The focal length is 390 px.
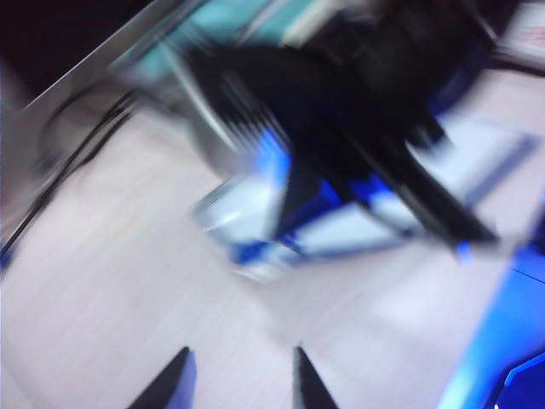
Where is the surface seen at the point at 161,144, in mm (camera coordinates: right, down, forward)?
(-173, -90, 567)

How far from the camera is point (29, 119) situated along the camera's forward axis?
531 mm

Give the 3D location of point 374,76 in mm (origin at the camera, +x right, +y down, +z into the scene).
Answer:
(40, -54, 163)

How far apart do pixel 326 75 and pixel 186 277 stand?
1.038ft

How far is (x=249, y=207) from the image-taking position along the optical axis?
462 millimetres

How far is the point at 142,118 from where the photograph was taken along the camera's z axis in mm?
598

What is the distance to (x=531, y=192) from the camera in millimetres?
383

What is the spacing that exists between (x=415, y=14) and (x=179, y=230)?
37.9 centimetres

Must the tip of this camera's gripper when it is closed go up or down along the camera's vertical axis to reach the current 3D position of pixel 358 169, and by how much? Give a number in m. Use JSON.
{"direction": "up", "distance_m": 0.054}

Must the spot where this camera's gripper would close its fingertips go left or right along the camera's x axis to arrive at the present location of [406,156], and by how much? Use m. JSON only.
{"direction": "right", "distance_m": 0.065}

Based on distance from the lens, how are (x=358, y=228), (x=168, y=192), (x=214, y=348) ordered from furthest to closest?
(x=168, y=192) → (x=358, y=228) → (x=214, y=348)

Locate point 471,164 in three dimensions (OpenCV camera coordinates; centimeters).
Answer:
(20.6, -4.5, 41.8)

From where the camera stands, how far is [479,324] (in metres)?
0.332

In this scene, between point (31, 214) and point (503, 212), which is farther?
point (31, 214)

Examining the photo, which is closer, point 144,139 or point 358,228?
point 358,228

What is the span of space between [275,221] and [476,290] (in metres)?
0.227

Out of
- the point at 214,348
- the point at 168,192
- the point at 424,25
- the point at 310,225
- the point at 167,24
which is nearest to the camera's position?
the point at 424,25

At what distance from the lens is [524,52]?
1.505 feet

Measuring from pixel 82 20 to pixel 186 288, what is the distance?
0.289m

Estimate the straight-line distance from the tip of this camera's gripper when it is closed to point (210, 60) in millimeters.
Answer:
95

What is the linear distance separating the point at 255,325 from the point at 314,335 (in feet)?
0.194

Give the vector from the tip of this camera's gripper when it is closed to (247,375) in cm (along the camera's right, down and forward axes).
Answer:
(-2.0, 11.8, 26.1)

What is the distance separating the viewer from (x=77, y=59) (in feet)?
1.285

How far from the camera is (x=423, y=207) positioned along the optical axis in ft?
0.526

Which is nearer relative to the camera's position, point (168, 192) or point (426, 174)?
point (426, 174)

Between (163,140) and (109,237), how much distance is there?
0.164 metres

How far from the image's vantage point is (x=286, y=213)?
21.3 cm
